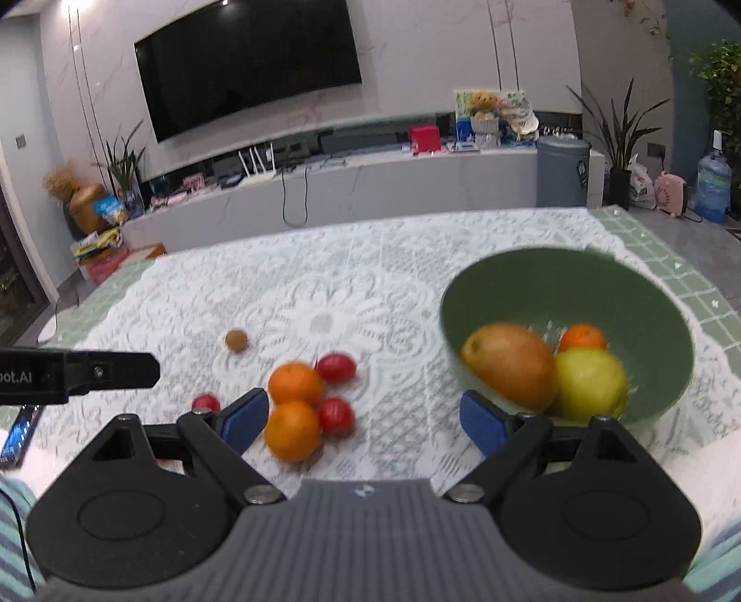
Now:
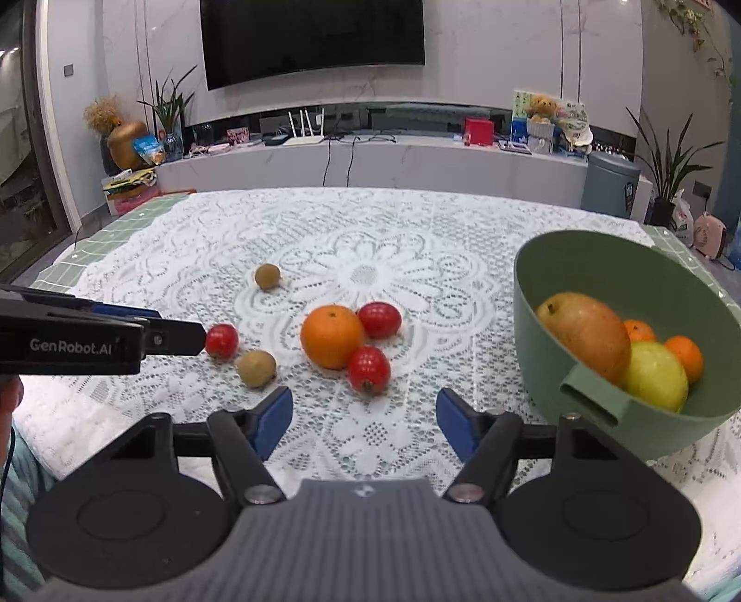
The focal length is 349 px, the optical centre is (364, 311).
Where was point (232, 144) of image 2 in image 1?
[189, 192]
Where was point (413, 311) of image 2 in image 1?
[368, 352]
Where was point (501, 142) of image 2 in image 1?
[449, 145]
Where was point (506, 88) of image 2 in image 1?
[446, 91]
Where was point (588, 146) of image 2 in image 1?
[535, 132]
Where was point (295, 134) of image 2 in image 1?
[248, 173]
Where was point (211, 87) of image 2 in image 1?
[160, 139]
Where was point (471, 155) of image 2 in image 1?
[420, 165]
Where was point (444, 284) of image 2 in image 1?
[394, 319]
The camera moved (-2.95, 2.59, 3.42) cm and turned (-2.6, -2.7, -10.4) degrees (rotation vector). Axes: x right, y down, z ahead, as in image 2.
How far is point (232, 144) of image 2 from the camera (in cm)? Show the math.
In image 1: (189, 192)
Lens distortion: too large to triangulate
Depth ≈ 183.6 cm
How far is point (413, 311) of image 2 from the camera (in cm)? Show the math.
In image 1: (368, 352)
Lens distortion: small
With the camera's turn undone = (368, 352) rotated by (2.6, 2.7, 10.4) degrees = (378, 338)
Disparity in x = 378 - 413 = -35 px
Pixels from centre = 378 - 364 = 14 px
Depth = (focal length * move right - pixels from centre * move ahead) / disparity = (349 * (-2.95) - 14 * 3.42) / (-35) = (-1029.55 - 47.88) / (-35) = -1077.43 / (-35) = 30.8 cm
